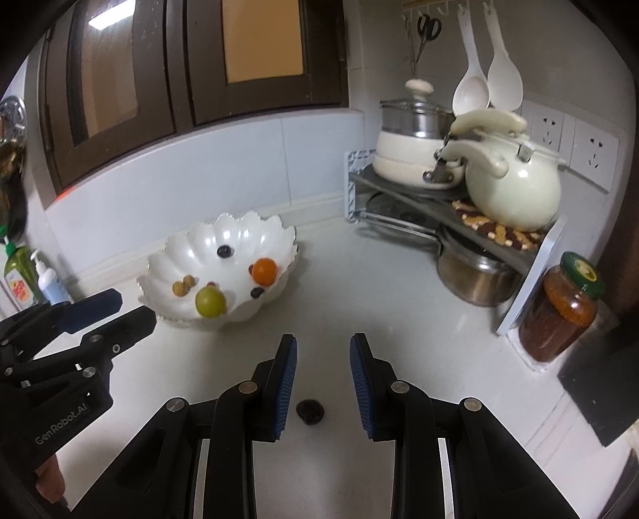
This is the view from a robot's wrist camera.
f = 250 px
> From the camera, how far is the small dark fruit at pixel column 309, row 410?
The range from the camera to the small dark fruit at pixel column 309, row 410 is 226 mm.
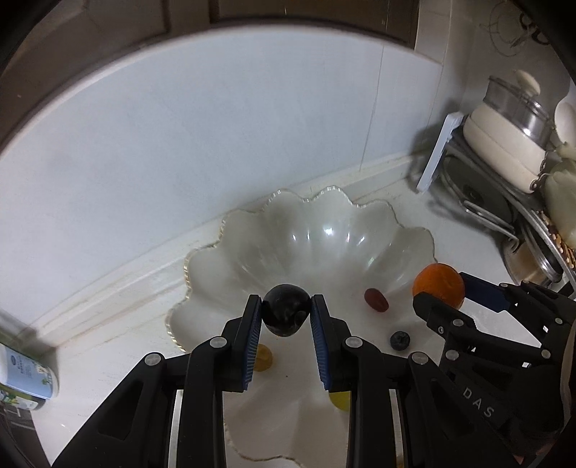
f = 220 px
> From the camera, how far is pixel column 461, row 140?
The range from the camera to pixel column 461, row 140 is 251 mm.
